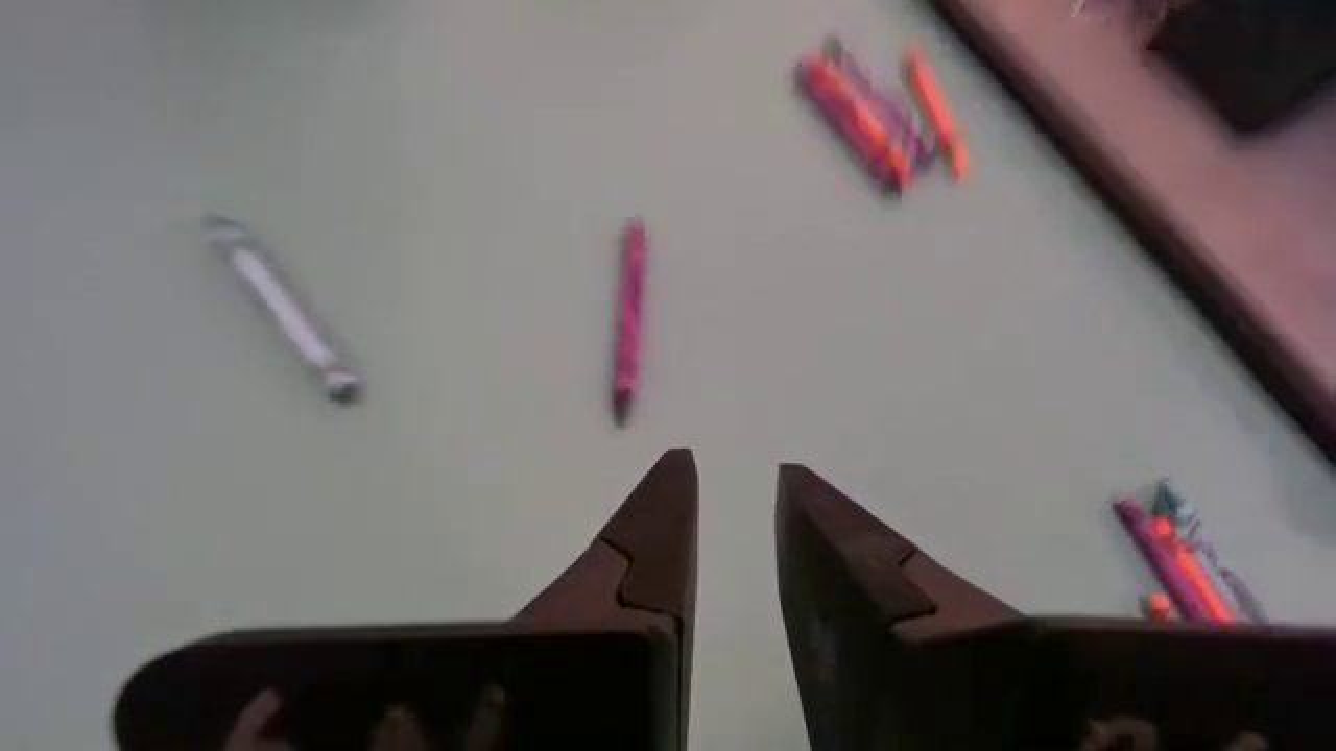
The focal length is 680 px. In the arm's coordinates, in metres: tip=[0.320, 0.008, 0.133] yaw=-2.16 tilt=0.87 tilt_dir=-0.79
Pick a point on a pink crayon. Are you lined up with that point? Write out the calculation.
Pink crayon: pixel (629, 313)
Spot straight below the gripper: (627, 608)
Offset right in the picture: about -0.004 m
Offset up in the picture: about 0.107 m
Picture right, in the arm's axes = (cos(yaw), sin(yaw)) = (cos(-2.16), sin(-2.16)) = (-0.556, -0.831)
Picture up, in the arm's axes = (-sin(yaw), cos(yaw)) = (0.831, -0.556)
Move = offset right * picture right + offset up * picture up = -0.004 * (-0.556, -0.831) + 0.107 * (0.831, -0.556) = (0.091, -0.056) m
New position = tip + move = (0.320, 0.008) + (0.091, -0.056) = (0.411, -0.048) m
Length of the move = sqrt(0.091^2 + (-0.056)^2) = 0.107 m
Lined up (within 0.02 m)? 0.107 >= 0.02, so no
